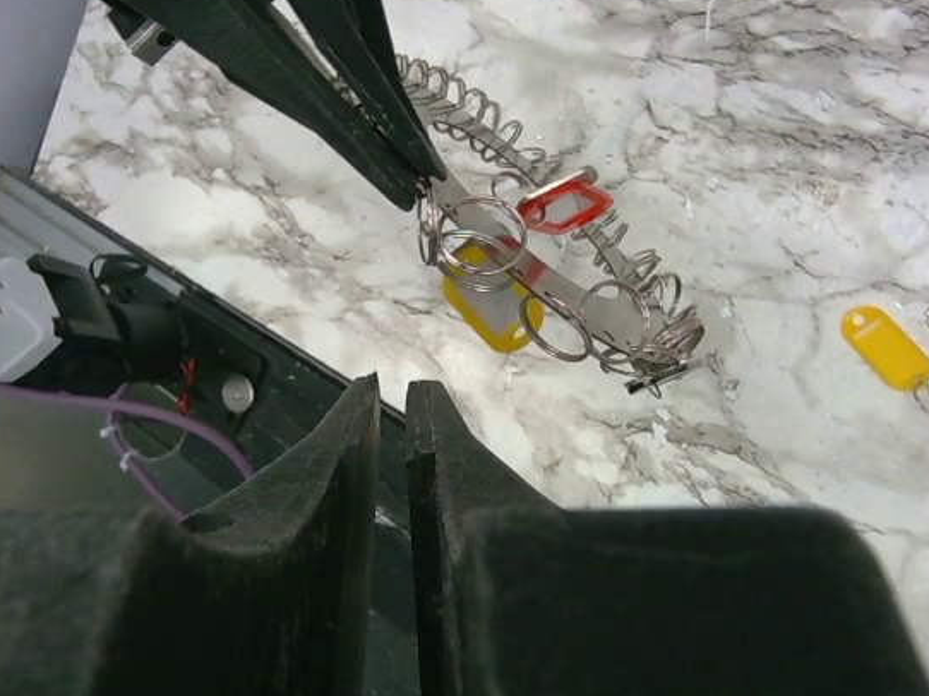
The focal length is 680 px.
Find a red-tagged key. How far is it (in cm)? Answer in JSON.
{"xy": [568, 204], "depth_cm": 18.5}
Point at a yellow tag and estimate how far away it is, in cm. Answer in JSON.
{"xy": [873, 333], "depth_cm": 34.3}
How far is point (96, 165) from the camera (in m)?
0.611
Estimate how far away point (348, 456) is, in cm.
9.7
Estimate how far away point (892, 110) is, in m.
0.343
